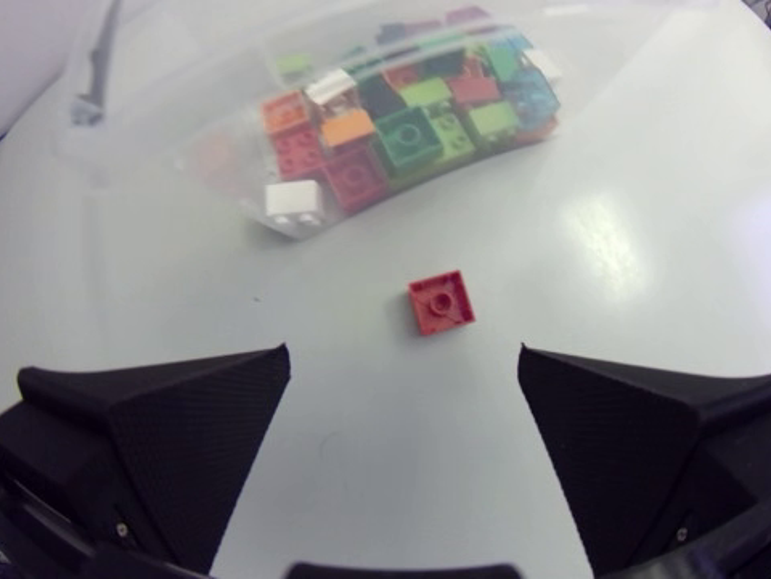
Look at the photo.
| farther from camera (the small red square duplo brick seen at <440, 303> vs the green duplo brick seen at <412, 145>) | the small red square duplo brick |
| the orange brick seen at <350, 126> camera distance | 13.3 centimetres |
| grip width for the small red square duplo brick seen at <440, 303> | 3.2 centimetres |
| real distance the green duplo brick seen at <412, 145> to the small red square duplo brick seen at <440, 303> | 9.4 centimetres |
